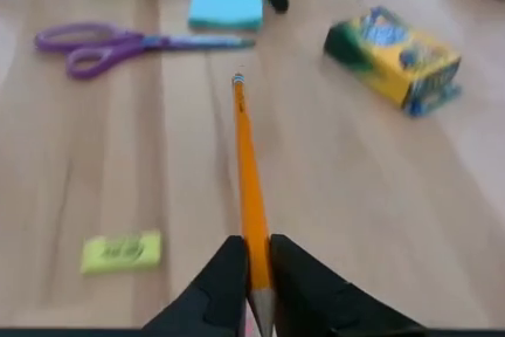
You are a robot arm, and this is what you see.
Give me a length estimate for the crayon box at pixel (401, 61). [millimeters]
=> 120 millimeters end to end.
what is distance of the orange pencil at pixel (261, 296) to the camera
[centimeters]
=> 9 centimeters, roughly.
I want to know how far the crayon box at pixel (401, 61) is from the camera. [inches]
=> Around 13 inches.
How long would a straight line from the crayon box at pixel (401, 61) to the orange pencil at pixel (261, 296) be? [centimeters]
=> I get 31 centimeters.
